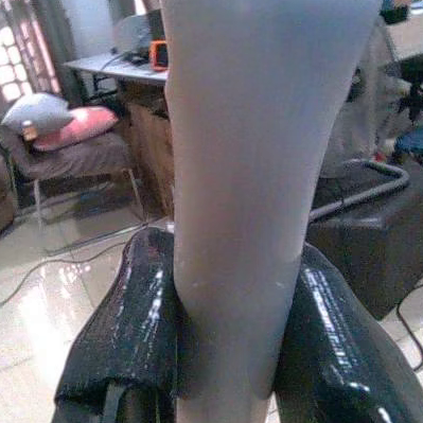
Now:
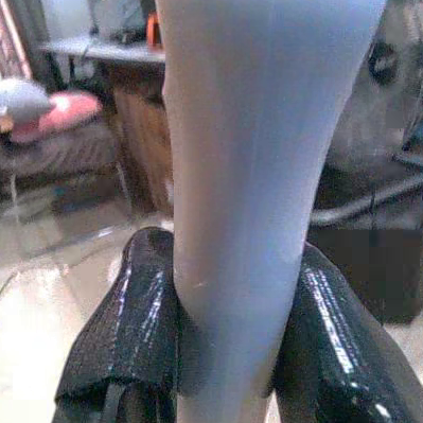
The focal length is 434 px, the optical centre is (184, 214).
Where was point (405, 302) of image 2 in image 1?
[375, 298]
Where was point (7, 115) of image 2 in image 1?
[32, 125]
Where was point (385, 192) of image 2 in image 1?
[354, 196]
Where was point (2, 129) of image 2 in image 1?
[27, 138]
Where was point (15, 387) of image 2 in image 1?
[28, 363]
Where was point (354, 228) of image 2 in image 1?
[321, 228]
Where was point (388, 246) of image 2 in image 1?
[357, 244]
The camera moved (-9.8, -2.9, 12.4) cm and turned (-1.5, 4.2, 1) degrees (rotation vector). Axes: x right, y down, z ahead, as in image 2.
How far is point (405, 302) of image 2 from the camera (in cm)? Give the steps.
Match in image 1: (375, 298)
Lens distortion: small
With the camera's turn undone = (375, 298) rotated by (1.5, -4.2, -1) degrees = (339, 281)
Parallax in x = 339 - 405 = -66 px
Pixels from centre = 339 - 184 = 155 px
Depth = (focal length × move right - pixels from centre × move ahead) / parallax = (434 × (-9.8) - 155 × 12.4) / (-66) = (-4253.2 - 1922) / (-66) = -6175.2 / (-66) = 93.6 cm
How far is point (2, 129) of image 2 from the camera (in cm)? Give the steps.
Match in image 1: (27, 138)
Lens distortion: small
With the camera's turn undone = (27, 138) rotated by (1.5, -4.2, -1) degrees = (-12, 127)
Parallax in x = -12 - 2 = -14 px
Pixels from centre = -12 - 184 = -196 px
Depth = (focal length × move right - pixels from centre × move ahead) / parallax = (434 × (-9.8) - (-196) × 12.4) / (-14) = (-4253.2 - (-2430.4)) / (-14) = -1822.8 / (-14) = 130.2 cm
